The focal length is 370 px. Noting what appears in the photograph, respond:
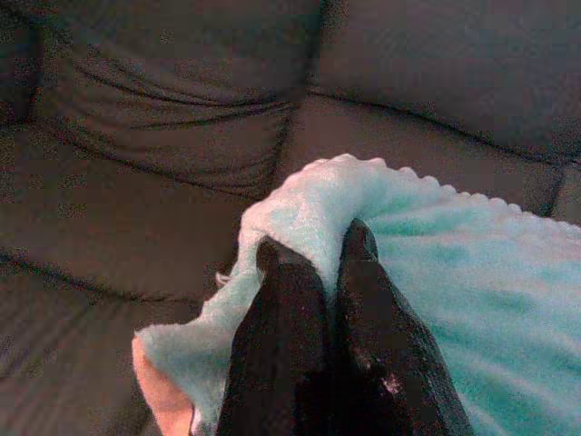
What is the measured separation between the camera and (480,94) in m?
0.606

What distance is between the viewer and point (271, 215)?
0.096m

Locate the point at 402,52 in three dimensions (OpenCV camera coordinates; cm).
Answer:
(18.1, -27.1, 59.8)

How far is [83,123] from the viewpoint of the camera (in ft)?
2.110

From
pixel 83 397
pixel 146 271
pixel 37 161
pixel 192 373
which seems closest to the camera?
pixel 192 373

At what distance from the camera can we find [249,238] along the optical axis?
0.102m

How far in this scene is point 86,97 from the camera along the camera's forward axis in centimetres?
63.1

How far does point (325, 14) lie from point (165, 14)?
0.260 m

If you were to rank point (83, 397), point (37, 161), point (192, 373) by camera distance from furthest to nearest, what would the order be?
point (37, 161)
point (83, 397)
point (192, 373)

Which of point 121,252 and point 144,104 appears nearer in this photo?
point 121,252

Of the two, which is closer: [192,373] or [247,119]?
[192,373]

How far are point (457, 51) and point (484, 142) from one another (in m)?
0.176

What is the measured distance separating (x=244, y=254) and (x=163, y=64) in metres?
0.611

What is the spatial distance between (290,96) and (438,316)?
0.629 meters

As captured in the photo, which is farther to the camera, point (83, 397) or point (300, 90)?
point (300, 90)

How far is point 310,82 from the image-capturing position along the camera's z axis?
678 mm

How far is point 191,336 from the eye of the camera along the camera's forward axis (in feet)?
0.260

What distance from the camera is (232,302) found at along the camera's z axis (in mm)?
96

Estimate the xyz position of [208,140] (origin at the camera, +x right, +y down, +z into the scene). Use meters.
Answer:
(-0.151, -0.138, 0.659)

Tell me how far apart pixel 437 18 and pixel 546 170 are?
1.123 ft

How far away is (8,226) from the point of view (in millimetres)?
487

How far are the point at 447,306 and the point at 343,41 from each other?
612 mm

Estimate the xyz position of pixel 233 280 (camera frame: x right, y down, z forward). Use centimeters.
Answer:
(-1.7, 1.8, 10.4)
